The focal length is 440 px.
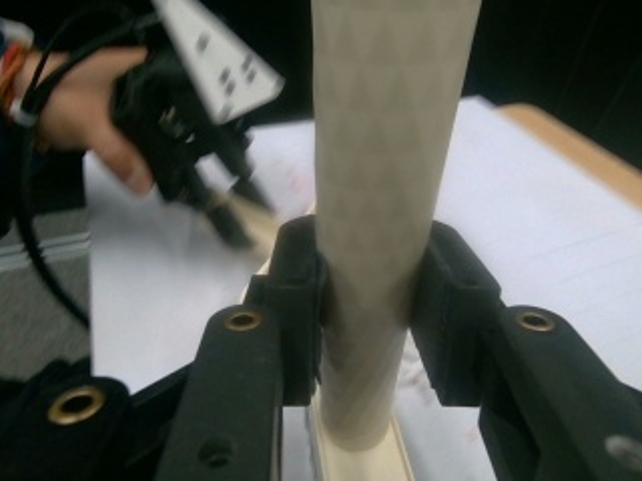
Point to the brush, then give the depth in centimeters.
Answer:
(386,181), 7.4 centimeters

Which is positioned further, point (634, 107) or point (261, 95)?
point (634, 107)

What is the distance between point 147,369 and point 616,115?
1.45m

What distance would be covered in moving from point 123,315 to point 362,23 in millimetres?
277

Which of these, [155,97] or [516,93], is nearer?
[155,97]

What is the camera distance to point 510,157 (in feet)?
1.54

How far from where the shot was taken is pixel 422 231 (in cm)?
8.5

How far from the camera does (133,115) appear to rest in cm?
26.0

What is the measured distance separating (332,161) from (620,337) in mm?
318

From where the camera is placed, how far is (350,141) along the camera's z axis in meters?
0.07

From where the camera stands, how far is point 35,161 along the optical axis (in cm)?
30.5

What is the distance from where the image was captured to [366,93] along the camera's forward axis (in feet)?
0.22

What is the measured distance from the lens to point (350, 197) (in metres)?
0.08

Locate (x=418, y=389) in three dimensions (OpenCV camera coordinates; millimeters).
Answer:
(59, 90, 261)

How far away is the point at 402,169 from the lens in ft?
0.24

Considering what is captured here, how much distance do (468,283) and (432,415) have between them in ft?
0.66

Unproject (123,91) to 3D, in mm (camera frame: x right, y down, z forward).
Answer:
(-119, -90, 264)

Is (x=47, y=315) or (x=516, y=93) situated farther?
(x=516, y=93)
